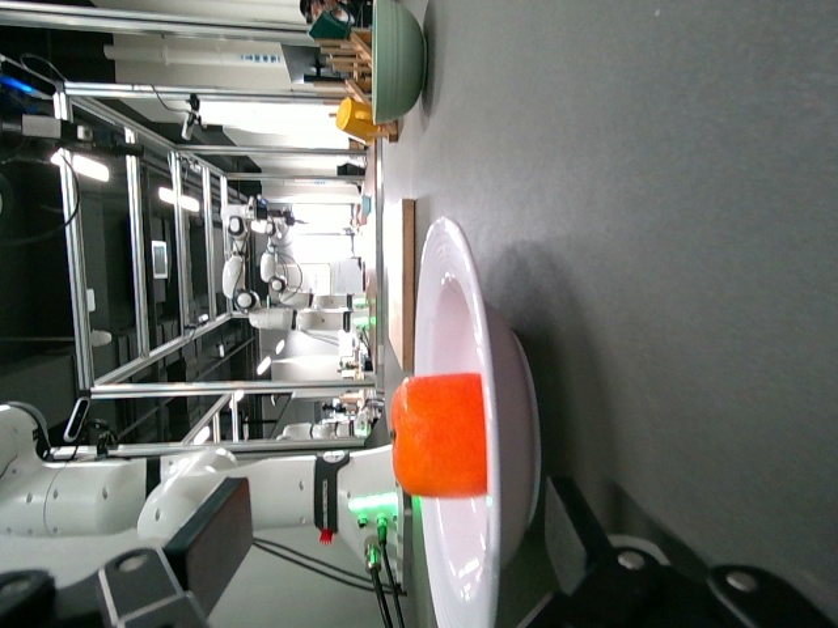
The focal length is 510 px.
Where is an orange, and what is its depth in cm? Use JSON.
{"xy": [437, 415], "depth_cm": 23.9}
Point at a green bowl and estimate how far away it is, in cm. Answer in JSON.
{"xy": [397, 32], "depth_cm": 52.4}
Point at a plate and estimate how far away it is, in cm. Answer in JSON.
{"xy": [473, 533], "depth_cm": 27.2}
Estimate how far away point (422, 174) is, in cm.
59.6
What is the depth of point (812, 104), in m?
0.088
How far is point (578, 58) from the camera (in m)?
0.181
